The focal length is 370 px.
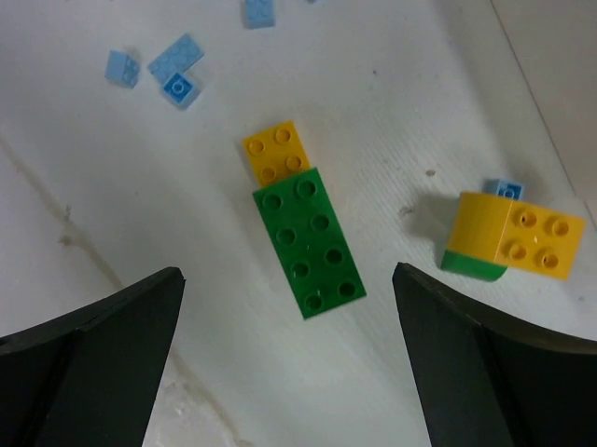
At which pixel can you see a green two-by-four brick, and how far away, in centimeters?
(309, 240), 16.2 centimeters

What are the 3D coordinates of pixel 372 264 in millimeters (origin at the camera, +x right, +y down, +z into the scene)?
(46, 24, 233)

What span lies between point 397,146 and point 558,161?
0.333ft

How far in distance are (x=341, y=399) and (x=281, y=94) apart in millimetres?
199

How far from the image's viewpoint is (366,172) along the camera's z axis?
8.97 inches

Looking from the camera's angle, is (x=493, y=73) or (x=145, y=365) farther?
(x=493, y=73)

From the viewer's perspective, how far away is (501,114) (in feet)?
0.738

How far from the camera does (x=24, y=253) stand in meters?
0.229

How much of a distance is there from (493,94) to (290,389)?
227 millimetres

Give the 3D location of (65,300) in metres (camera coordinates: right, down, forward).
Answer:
(-0.149, 0.047, 0.232)

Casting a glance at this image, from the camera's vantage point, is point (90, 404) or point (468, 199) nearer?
point (90, 404)

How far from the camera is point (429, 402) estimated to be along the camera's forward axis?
0.111 m

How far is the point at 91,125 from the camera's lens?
224 mm

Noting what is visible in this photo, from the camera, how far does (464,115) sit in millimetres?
225

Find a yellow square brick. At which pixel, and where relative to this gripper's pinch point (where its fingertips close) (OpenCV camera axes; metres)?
(276, 152), offset (-0.008, -0.061, 0.057)

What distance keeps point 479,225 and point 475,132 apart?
0.255ft

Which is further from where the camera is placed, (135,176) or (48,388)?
(135,176)

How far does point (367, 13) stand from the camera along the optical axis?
0.219 m

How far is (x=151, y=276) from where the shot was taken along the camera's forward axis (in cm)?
13.5
